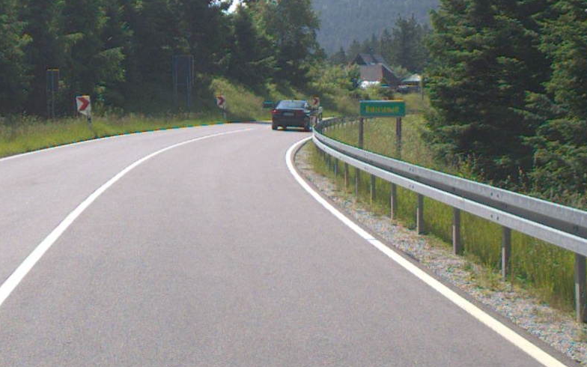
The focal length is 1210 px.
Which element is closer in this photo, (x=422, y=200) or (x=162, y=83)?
(x=422, y=200)

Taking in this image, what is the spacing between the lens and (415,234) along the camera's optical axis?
48.4 feet

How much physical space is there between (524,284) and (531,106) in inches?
1139

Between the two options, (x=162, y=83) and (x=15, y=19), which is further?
(x=162, y=83)

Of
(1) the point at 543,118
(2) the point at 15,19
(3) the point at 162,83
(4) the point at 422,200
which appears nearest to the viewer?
(4) the point at 422,200

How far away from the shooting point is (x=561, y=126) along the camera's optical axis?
95.1 feet

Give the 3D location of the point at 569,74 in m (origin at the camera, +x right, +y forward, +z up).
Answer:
(6.45, 28.91, 2.45)

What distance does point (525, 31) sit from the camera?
119ft

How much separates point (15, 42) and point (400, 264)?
44.5m

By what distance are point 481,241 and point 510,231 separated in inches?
26.2

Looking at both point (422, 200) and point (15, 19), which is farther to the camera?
point (15, 19)

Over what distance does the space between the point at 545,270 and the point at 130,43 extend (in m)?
59.5

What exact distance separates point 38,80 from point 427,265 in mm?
48068

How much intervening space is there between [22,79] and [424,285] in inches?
1768

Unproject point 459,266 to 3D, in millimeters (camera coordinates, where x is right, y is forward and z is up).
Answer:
(1599, 11994, -754)

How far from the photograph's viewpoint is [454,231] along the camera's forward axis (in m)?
14.8

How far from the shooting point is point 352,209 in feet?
59.1

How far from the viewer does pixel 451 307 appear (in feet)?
30.4

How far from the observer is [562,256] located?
10077 mm

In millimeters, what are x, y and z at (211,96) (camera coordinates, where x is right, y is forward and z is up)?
(-5342, 78853, 5385)

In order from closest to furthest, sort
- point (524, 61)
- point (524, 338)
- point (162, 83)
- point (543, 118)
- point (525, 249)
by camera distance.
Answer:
point (524, 338), point (525, 249), point (543, 118), point (524, 61), point (162, 83)

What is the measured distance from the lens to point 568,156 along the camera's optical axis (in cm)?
3001

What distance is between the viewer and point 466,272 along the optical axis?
11.6 meters
